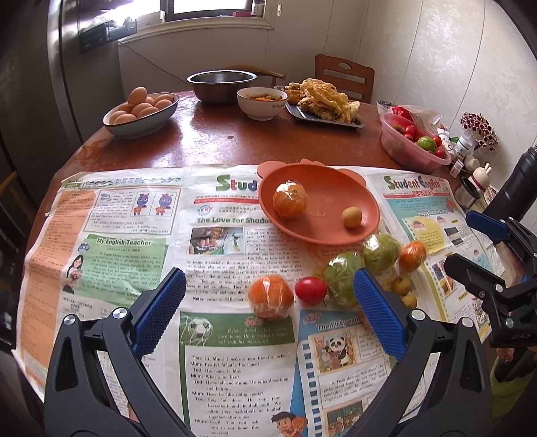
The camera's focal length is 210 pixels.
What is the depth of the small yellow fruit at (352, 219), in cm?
24.8
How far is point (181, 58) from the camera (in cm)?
84.8
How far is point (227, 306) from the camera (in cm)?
17.6
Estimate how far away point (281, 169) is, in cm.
27.3
